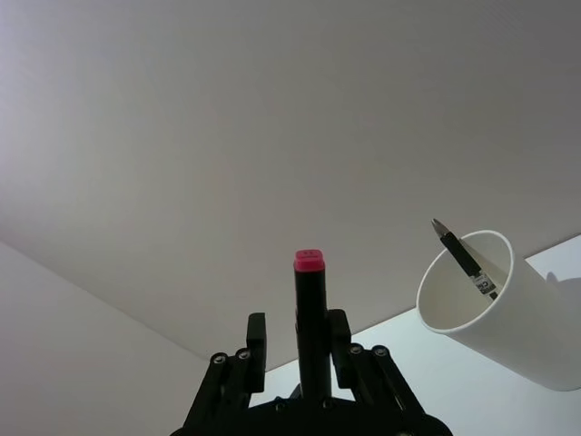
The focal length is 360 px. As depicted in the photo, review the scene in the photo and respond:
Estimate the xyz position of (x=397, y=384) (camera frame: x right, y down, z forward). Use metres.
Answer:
(0.038, 0.058, 0.124)

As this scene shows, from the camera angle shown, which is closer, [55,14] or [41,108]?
[55,14]

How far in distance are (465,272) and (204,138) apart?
0.291m

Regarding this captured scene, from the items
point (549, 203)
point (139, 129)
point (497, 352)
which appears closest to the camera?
point (497, 352)

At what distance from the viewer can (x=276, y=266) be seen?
51.2cm

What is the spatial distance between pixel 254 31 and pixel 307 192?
0.562ft

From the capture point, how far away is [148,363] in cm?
74.9

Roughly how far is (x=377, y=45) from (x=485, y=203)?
182 mm

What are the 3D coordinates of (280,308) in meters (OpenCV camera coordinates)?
(-0.012, 0.147, 0.584)

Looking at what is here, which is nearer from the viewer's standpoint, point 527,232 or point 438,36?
point 438,36

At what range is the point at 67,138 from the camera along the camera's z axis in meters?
0.460

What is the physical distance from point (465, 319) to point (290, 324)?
1.194 feet

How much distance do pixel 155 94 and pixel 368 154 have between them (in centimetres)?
22.8

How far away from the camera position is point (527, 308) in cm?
23.0

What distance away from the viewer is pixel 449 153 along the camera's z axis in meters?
0.319

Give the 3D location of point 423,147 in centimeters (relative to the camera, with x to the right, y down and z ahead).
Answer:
(12.3, -6.5, 32.4)

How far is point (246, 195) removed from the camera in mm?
435

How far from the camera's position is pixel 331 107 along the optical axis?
0.324 m

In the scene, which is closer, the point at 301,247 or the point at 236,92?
the point at 236,92

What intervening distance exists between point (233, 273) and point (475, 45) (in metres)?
0.428

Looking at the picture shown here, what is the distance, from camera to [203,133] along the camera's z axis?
0.390 metres

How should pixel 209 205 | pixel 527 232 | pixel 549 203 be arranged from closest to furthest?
pixel 549 203
pixel 527 232
pixel 209 205

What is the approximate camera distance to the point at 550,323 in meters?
0.237
